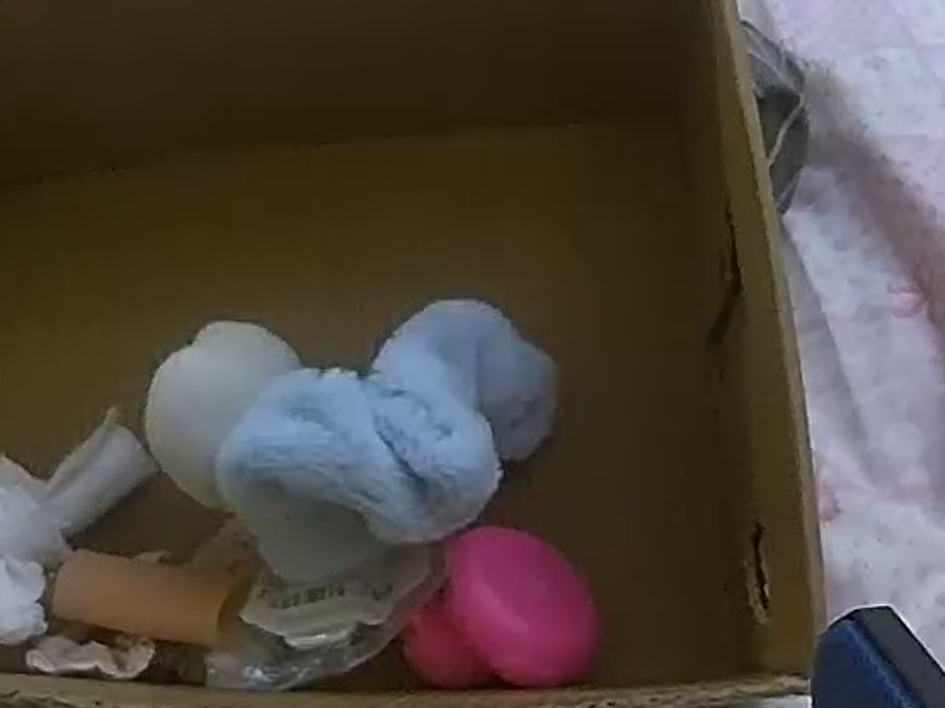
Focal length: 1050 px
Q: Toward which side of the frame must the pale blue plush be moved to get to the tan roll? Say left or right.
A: Left
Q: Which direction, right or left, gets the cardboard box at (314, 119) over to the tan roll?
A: Left
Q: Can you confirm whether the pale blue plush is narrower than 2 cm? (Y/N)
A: N
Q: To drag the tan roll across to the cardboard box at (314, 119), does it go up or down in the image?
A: Up
